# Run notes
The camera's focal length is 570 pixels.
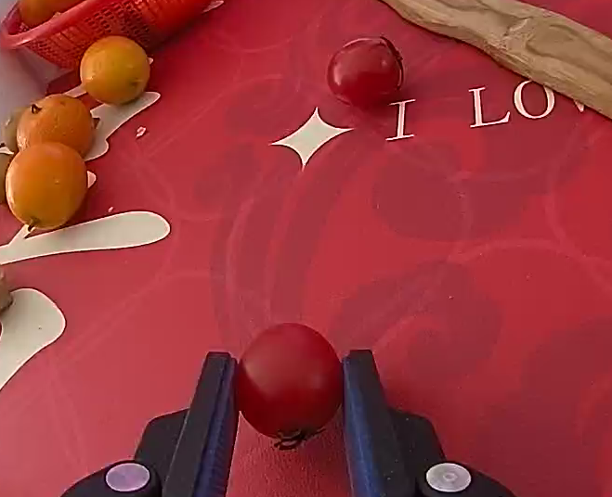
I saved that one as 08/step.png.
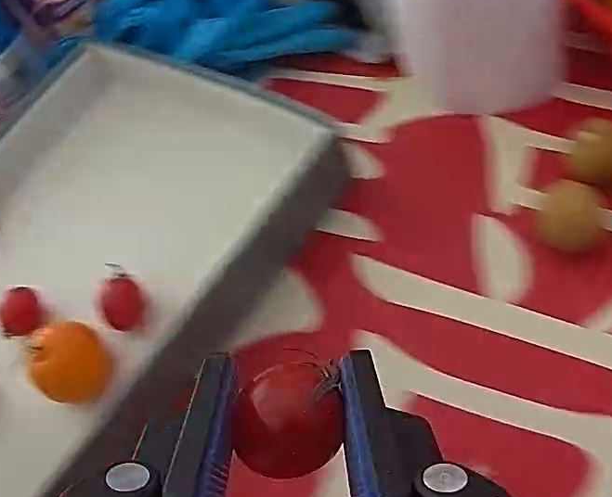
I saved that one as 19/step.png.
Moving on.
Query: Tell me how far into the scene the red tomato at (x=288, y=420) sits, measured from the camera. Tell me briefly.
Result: Around 10.5 centimeters.
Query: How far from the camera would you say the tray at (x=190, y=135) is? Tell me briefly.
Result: Around 30.0 centimeters.
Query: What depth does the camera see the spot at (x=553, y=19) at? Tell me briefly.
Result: It's roughly 21.3 centimeters from the lens.
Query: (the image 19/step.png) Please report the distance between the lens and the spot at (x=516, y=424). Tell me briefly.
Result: Depth: 17.8 centimeters.
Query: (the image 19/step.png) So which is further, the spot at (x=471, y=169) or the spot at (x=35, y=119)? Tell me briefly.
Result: The farther one is the spot at (x=35, y=119).
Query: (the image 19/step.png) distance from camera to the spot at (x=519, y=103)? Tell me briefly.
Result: The camera is 24.2 centimeters from the spot at (x=519, y=103).
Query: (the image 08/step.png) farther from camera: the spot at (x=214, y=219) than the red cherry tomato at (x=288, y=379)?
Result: Yes
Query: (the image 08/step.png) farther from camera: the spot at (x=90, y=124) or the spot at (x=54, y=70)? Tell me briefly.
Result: Probably the spot at (x=54, y=70).
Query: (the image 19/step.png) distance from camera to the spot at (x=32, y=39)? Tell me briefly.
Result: The spot at (x=32, y=39) sits about 33.5 centimeters away.
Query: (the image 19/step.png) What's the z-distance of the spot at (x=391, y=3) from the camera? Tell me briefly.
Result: Around 22.9 centimeters.
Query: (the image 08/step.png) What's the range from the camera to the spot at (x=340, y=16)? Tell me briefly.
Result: About 23.6 centimeters from the camera.
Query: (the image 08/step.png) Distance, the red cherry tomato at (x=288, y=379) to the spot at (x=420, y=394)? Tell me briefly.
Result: Somewhere around 3.5 centimeters.
